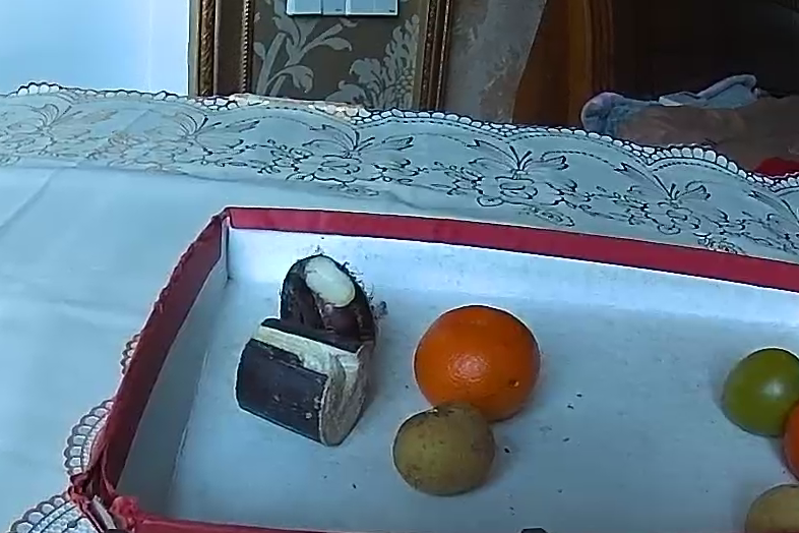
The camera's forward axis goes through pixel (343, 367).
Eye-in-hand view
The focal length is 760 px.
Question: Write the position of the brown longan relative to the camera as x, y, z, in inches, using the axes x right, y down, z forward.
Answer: (1.4, 1.1, 8.7)

